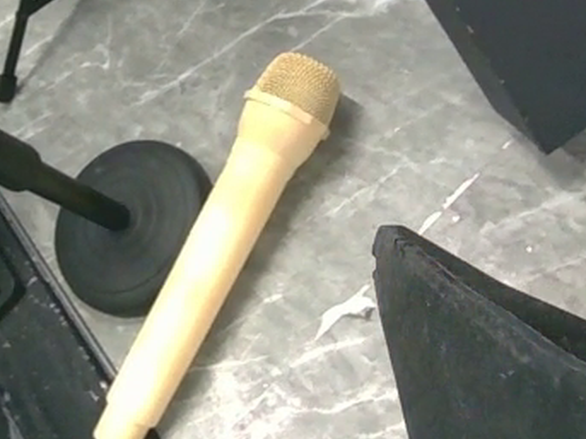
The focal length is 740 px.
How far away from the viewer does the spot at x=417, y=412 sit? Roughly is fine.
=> about 128 millimeters
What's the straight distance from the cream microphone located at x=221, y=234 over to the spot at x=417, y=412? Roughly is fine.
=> about 272 millimeters
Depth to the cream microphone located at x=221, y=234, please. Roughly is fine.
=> about 393 millimeters
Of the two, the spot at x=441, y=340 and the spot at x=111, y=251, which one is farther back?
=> the spot at x=111, y=251
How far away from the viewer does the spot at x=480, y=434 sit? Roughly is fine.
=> about 103 millimeters
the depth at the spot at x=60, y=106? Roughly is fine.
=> about 508 millimeters
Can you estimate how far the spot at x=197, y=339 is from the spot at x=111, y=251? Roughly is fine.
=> about 80 millimeters
